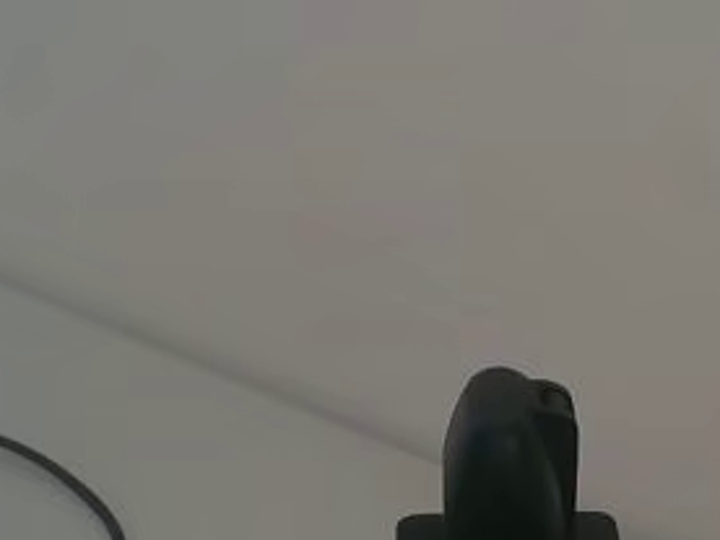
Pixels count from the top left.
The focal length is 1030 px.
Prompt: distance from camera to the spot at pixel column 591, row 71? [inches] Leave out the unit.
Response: 15.9

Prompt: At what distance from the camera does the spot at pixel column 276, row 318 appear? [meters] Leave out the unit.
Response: 0.548

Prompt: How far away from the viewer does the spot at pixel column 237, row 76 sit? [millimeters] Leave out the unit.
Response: 507

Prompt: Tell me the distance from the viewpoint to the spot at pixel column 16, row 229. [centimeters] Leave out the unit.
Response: 64.2

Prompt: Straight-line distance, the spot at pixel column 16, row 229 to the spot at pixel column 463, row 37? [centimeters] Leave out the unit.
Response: 33.4

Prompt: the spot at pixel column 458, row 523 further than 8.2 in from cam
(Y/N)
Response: N

